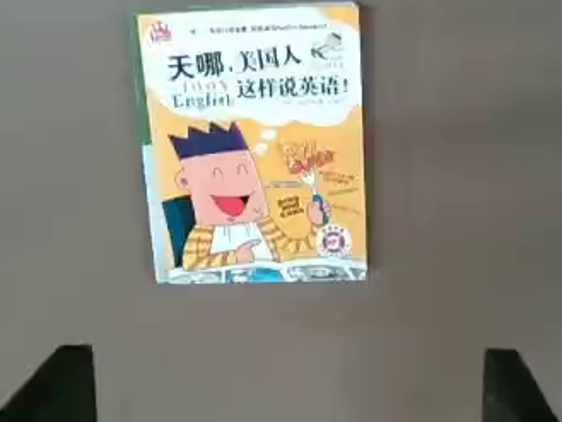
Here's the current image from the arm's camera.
- Check the photo: how much farther is point <453, 404> than point <291, 29>? Roughly is fine. Reply in plain English.
- The distance from the camera to point <453, 404> exceeds that to point <291, 29> by 14 centimetres.
- Check the photo: how much farther is point <335, 296> than point <526, 7>? Roughly is fine. Reply in plain English.
- The distance from the camera to point <335, 296> exceeds that to point <526, 7> by 10 centimetres.
- For this image, determine the depth of point <409, 404>. Roughly is fine. Reply in plain English.
- The camera sees point <409, 404> at a depth of 66 centimetres.
- Depth to point <535, 352>, please. Roughly is fine. Reply in plain English.
- The distance between the camera and point <535, 352> comes out to 63 centimetres.
- Distance of point <362, 313> relative to point <453, 404>? Roughly is fine. Reply in plain English.
- Going straight from point <453, 404> to point <362, 313> covers 13 centimetres.
- is the camera less than 100 centimetres away from point <362, 313>
- yes
- How far is point <335, 296> located from point <535, 352>? Roughly is fine. Reply in plain English.
- From point <335, 296> to point <535, 352> it is 20 centimetres.
